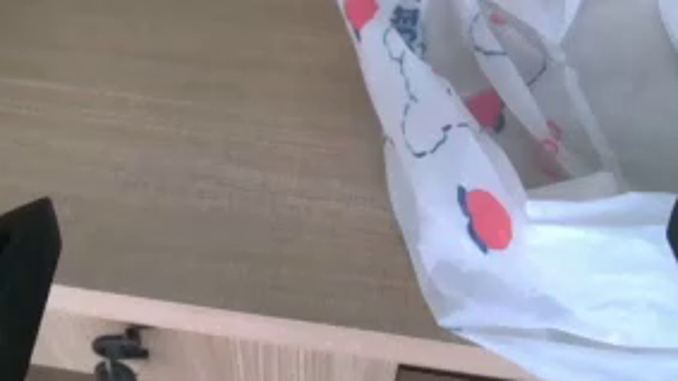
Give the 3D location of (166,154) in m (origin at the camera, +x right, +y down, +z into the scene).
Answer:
(-0.098, -0.019, 0.439)

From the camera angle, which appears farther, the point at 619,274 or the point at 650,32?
the point at 650,32

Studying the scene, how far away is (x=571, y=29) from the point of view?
19.92 inches

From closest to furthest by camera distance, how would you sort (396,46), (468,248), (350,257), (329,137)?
(468,248) < (396,46) < (350,257) < (329,137)

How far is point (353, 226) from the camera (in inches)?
16.42

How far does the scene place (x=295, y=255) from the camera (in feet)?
1.322

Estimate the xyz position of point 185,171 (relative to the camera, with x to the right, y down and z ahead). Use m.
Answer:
(-0.086, -0.010, 0.433)

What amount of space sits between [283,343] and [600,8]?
297mm

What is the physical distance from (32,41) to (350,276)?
0.845 ft

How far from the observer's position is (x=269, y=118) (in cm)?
46.0

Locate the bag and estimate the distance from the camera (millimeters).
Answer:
(648, 121), 468 millimeters

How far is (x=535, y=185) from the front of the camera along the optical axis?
0.423m

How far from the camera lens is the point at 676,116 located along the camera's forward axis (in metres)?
0.471

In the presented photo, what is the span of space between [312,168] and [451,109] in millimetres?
120

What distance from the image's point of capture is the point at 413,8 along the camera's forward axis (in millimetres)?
468

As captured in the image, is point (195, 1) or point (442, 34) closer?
point (442, 34)

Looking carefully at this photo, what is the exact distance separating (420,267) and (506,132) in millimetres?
113

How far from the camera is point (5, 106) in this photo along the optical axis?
454mm
